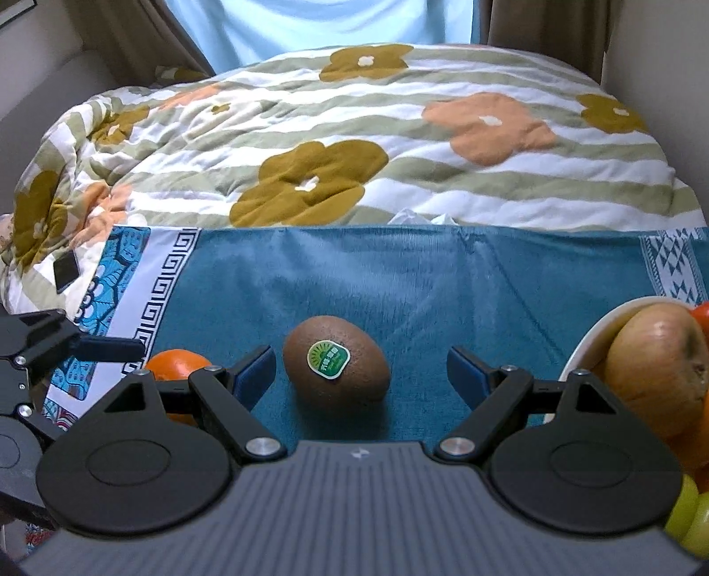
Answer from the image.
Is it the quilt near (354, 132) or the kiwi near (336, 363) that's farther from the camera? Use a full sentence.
Depth comparison of the quilt near (354, 132) and the kiwi near (336, 363): the farther is the quilt.
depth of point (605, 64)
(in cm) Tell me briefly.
Point (605, 64) sits 80 centimeters from the camera.
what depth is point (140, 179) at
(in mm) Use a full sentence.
The estimated depth of point (140, 179) from the camera is 729 millimeters.
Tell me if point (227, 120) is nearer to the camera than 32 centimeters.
Nope.
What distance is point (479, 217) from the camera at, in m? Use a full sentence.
Relative to the camera, point (479, 217) sits at a depth of 0.50 meters.
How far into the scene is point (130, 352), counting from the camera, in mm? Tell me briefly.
Measured from the camera, point (130, 352) is 177 millimeters away.
